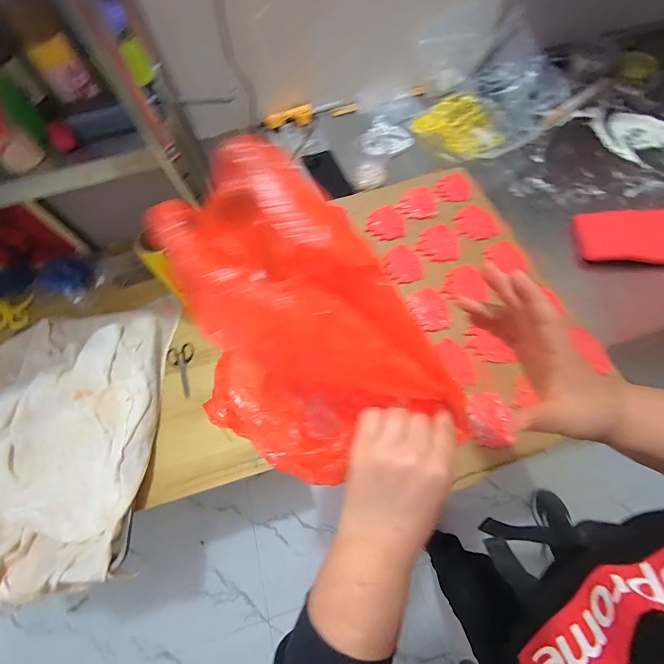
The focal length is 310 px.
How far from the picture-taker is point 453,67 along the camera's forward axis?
31.21 inches

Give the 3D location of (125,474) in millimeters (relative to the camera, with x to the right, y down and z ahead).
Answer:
(-452, 313, 679)

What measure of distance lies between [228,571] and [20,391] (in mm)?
883

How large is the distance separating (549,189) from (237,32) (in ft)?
2.43

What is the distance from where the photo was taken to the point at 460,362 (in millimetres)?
505

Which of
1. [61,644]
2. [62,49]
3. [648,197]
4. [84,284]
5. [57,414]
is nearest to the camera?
[62,49]

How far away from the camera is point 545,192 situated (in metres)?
0.69

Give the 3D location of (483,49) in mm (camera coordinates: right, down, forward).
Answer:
(388, -725, 795)

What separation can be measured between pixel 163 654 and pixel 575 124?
1983 mm

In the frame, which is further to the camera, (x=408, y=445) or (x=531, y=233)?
(x=531, y=233)

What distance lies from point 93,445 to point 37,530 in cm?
17.8

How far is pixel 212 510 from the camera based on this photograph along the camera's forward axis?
1.16 meters

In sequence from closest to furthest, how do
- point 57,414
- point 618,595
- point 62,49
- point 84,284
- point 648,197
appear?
point 618,595 < point 62,49 < point 648,197 < point 57,414 < point 84,284

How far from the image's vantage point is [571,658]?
0.640ft

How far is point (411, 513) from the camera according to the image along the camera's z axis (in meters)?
0.22

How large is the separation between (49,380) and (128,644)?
962 mm

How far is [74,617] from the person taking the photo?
107.6 centimetres

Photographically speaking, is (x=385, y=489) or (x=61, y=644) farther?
(x=61, y=644)

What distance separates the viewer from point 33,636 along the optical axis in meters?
1.08

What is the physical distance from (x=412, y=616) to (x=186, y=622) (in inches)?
30.27

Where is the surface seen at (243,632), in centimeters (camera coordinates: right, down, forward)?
(-29.9, 101.9, 105.0)

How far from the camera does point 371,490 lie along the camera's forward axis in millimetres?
225

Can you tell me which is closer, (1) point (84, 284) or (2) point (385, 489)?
(2) point (385, 489)
